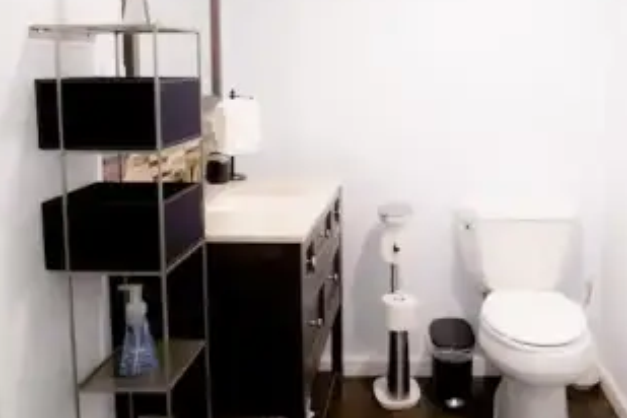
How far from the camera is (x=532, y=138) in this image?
285 cm

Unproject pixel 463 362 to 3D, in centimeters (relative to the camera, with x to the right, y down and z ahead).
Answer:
(59, 58, 279)

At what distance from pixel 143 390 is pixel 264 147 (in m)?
1.47

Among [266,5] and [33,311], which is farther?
[266,5]

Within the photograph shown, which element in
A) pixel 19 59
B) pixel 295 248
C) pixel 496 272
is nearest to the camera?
pixel 19 59

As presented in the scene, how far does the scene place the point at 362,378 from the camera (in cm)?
310

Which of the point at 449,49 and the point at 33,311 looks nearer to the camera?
the point at 33,311

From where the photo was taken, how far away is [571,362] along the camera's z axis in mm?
2144

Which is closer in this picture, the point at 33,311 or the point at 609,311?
the point at 33,311

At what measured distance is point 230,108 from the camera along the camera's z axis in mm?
2499

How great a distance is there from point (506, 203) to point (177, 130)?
1.70m

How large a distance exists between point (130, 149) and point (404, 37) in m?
1.61

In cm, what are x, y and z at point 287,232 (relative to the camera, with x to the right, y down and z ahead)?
(-6, 6, 198)

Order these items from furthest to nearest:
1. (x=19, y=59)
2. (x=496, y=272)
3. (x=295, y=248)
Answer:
(x=496, y=272)
(x=295, y=248)
(x=19, y=59)

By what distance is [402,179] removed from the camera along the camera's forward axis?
295cm

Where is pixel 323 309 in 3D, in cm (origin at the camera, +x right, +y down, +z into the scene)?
(5, 32, 242)

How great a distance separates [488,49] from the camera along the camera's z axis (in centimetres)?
281

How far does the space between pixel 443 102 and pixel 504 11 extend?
44 centimetres

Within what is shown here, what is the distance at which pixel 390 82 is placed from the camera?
2.88 m

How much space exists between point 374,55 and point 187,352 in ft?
4.88

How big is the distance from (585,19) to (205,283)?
1.86 meters

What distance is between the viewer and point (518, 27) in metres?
2.77

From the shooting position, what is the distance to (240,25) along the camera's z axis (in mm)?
2899
